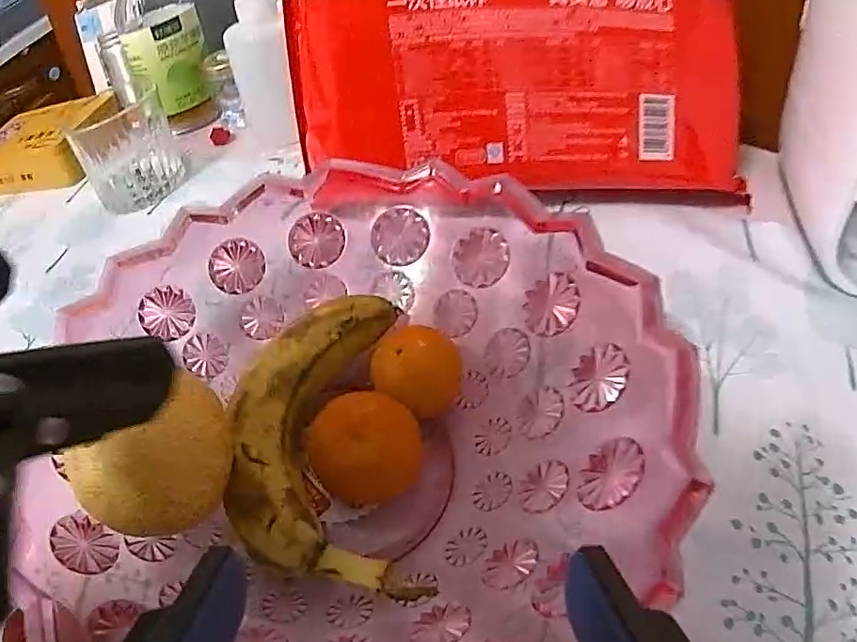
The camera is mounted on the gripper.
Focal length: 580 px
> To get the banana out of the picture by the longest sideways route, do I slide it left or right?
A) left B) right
B
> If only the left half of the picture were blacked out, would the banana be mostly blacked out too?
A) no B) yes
B
